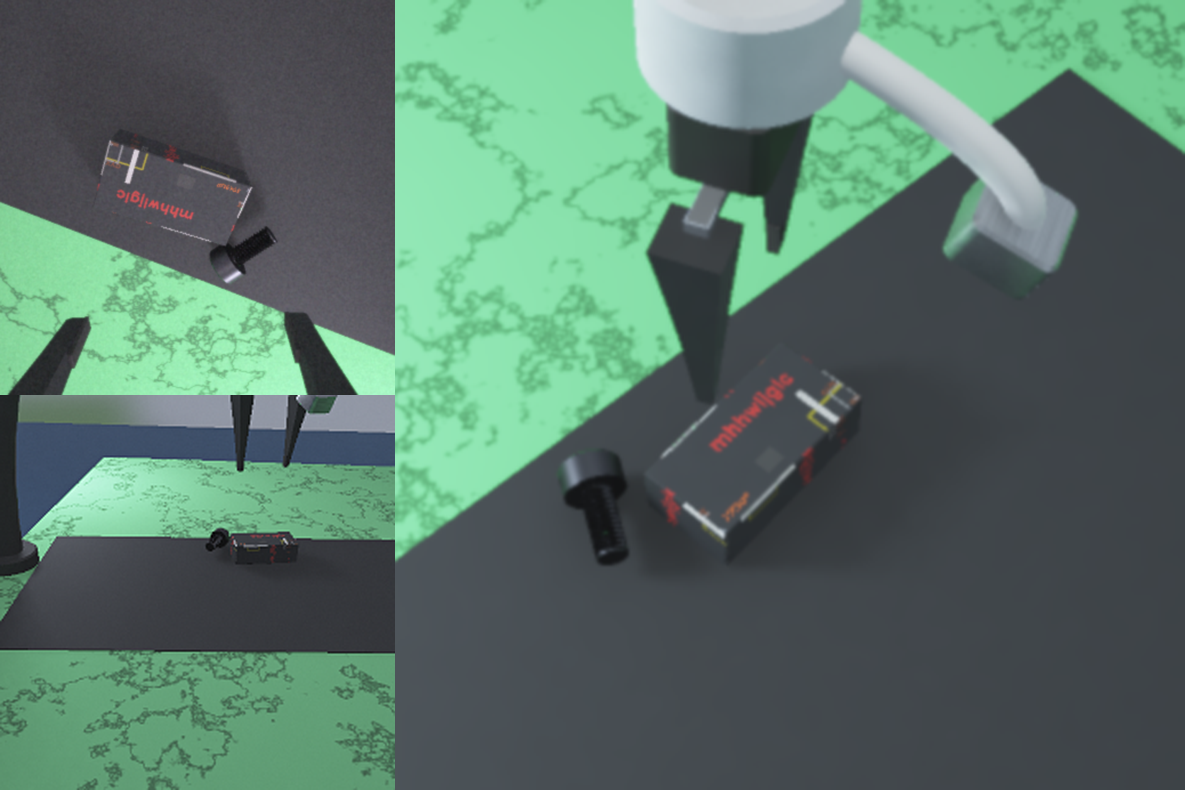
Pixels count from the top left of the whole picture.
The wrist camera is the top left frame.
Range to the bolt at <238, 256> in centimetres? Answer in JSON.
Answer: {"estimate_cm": 26.0}
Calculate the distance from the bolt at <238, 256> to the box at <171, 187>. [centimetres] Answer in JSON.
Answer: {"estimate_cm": 8.0}
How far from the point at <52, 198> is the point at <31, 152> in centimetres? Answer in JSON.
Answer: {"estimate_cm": 3.8}
